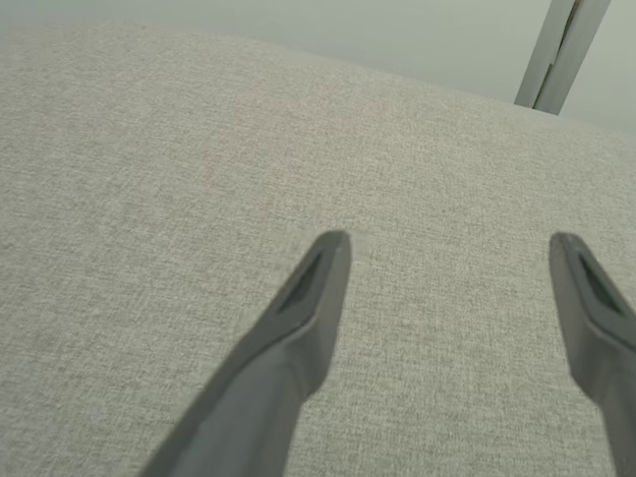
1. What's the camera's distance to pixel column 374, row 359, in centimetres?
20.3 cm.
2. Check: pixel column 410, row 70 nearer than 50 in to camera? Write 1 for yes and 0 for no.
1
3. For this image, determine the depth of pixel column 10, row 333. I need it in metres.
0.203 m.
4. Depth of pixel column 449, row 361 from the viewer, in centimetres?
20.3 cm.
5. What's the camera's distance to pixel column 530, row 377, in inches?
7.8 in.
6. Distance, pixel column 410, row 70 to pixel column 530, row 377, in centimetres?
59.6 cm.
